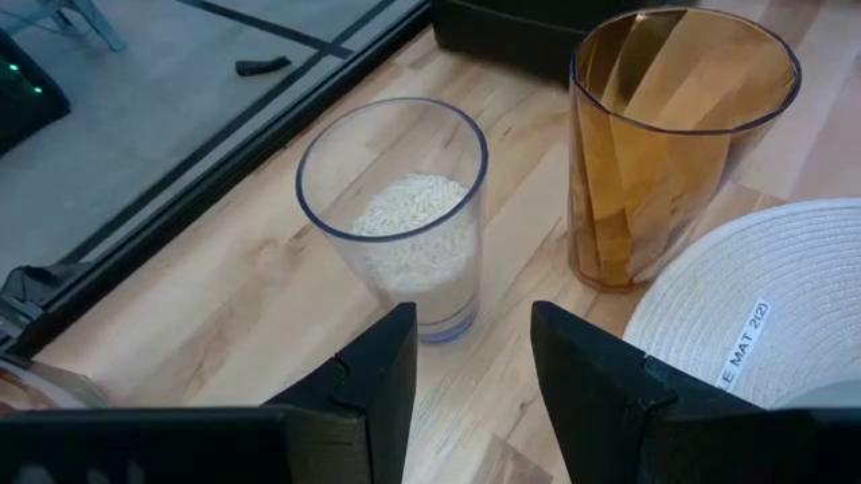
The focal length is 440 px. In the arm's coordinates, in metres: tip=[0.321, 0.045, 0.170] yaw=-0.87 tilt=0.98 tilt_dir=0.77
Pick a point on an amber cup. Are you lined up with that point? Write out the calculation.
Amber cup: pixel (673, 135)
Where the gripper would land if lowered vertically: (486, 456)
Error right in the image ~ 0.082 m
Error up in the image ~ 0.084 m
Image right, in the arm's axes = (cos(yaw), sin(yaw)) = (cos(-0.87), sin(-0.87)) = (0.645, -0.764)
Image up, in the arm's axes = (-sin(yaw), cos(yaw)) = (0.764, 0.645)
Move = error right * image right + error up * image up = 0.082 * (0.645, -0.764) + 0.084 * (0.764, 0.645) = (0.117, -0.008) m
Target = tip + move = (0.321, 0.045) + (0.117, -0.008) = (0.438, 0.037) m
Length of the move = sqrt(0.117**2 + (-0.008)**2) = 0.117 m
Lined up (within 0.02 m)? 0.117 >= 0.02, so no
